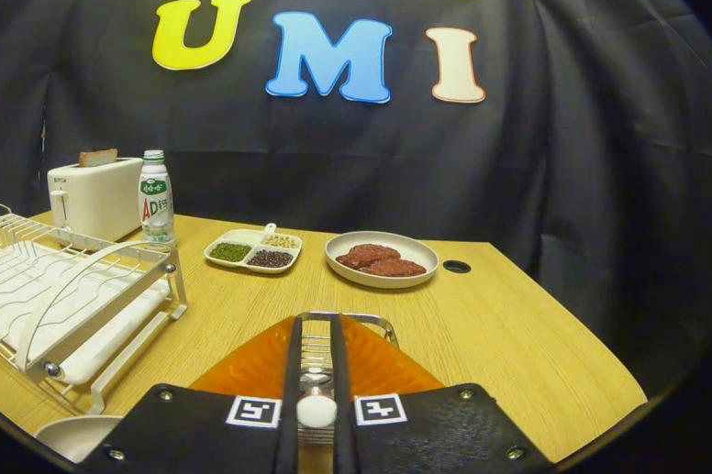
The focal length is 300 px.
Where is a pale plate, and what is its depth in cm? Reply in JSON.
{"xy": [416, 252], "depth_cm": 52.3}
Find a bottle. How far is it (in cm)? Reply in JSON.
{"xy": [154, 197], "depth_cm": 44.3}
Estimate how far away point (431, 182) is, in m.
0.772
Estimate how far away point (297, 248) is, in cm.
51.7
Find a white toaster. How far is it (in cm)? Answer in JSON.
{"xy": [94, 191], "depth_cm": 39.3}
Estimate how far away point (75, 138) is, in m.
0.683
